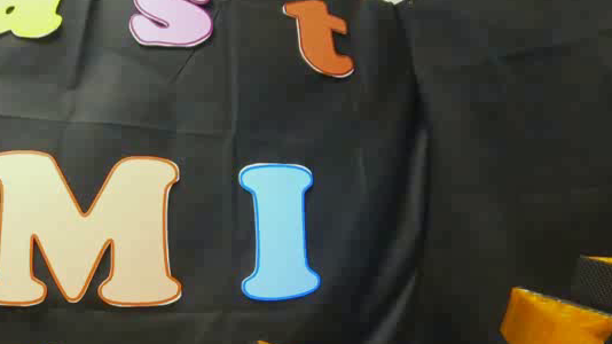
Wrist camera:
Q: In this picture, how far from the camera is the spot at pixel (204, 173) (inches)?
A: Looks like 24.4 inches.
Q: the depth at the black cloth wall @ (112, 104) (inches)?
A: 22.2 inches or so.
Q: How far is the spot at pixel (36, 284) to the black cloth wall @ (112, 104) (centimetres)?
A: The distance is about 37.8 centimetres.
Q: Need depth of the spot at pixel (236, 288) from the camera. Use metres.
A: About 0.599 metres from the camera.
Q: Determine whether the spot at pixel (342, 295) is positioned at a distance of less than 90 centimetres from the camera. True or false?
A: true
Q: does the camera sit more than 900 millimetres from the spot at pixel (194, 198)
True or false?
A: false
